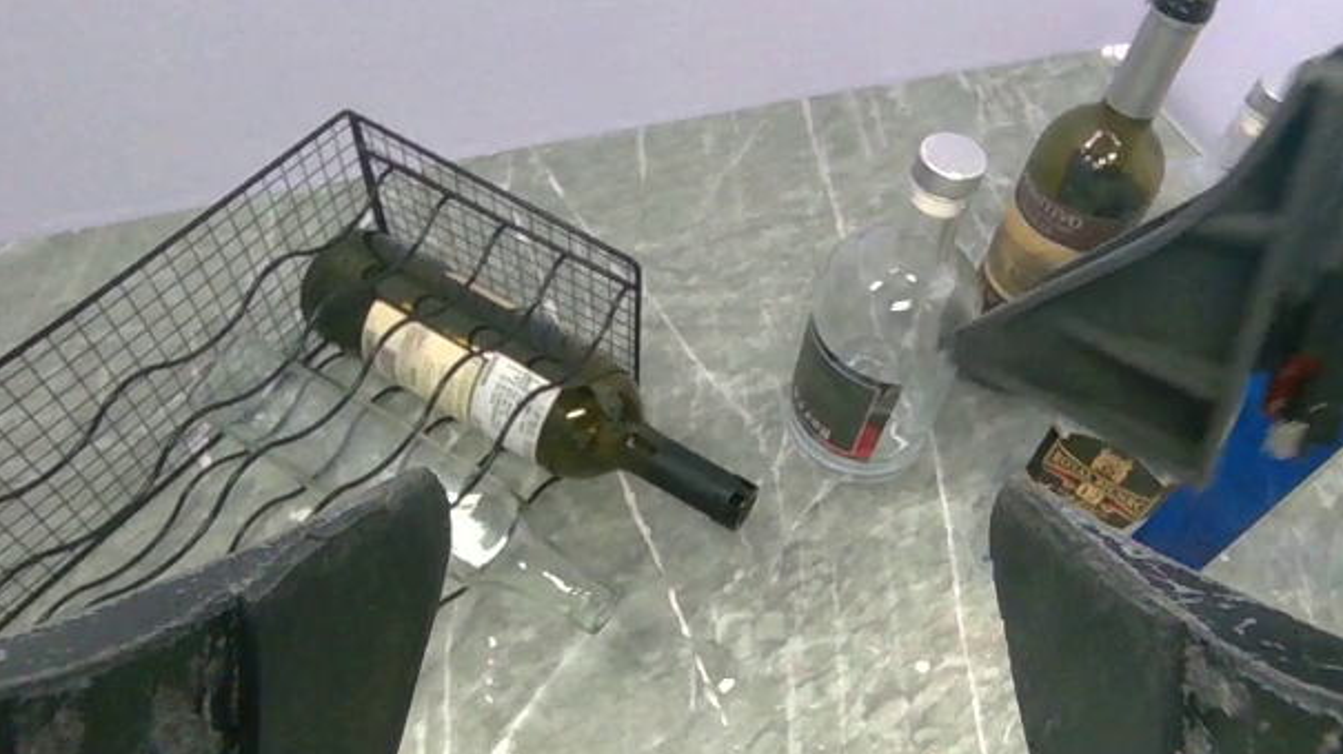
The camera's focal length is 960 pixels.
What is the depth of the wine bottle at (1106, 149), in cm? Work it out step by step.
Physical span ≈ 6.9 cm
Edge pixels: (1054, 119), (1162, 181)
Span in pixels = sqrt((1162 - 1054)^2 + (181 - 119)^2) = 125 px
Depth = focal length * physical span / span in pixels = 960 * 6.9 / 125 = 53.0 cm
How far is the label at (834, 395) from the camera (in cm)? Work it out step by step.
Physical span ≈ 6.2 cm
Edge pixels: (795, 367), (881, 430)
Span in pixels = sqrt((881 - 795)^2 + (430 - 367)^2) = 107 px
Depth = focal length * physical span / span in pixels = 960 * 6.2 / 107 = 55.6 cm
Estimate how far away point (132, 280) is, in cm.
62.5
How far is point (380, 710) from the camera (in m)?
0.120
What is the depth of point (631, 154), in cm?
76.4
